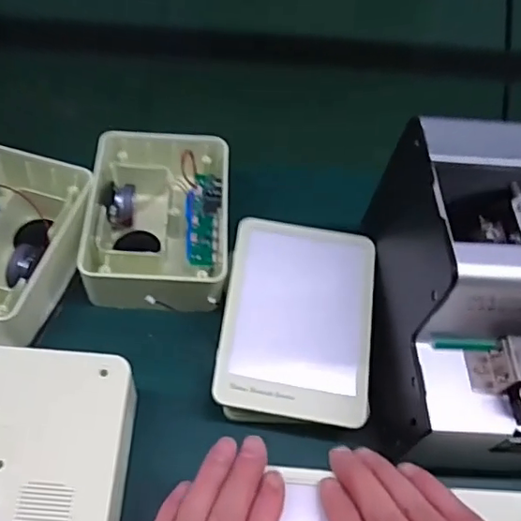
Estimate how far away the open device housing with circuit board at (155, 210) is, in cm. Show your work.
Edge pixels: (152, 132), (152, 309)
Real span ~ 14.1 cm
Apparent span = 309 - 132 = 177 px
Focal length ~ 550 px
Distance = focal length * real span / apparent span = 550 * 14.1 / 177 = 43.8 cm
